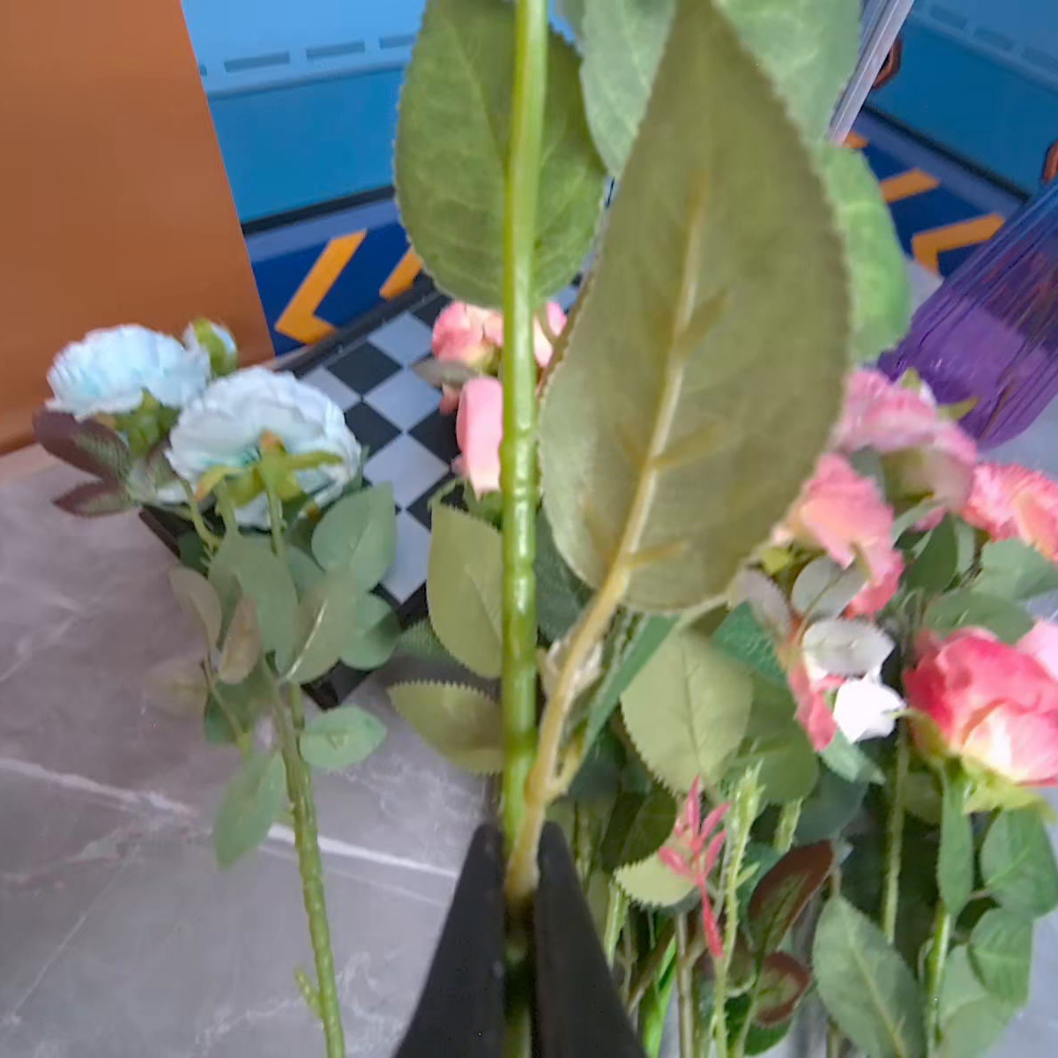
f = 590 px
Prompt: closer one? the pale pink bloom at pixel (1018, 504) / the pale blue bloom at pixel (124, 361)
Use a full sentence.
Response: When the pale pink bloom at pixel (1018, 504) and the pale blue bloom at pixel (124, 361) are compared by distance to the camera, the closer is the pale blue bloom.

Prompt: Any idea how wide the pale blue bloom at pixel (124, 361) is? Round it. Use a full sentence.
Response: The width across the pale blue bloom at pixel (124, 361) works out to 0.04 metres.

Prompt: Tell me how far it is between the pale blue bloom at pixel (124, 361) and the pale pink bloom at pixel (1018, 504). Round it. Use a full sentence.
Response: Measured in 3D, the distance from the pale blue bloom at pixel (124, 361) to the pale pink bloom at pixel (1018, 504) is 0.47 metres.

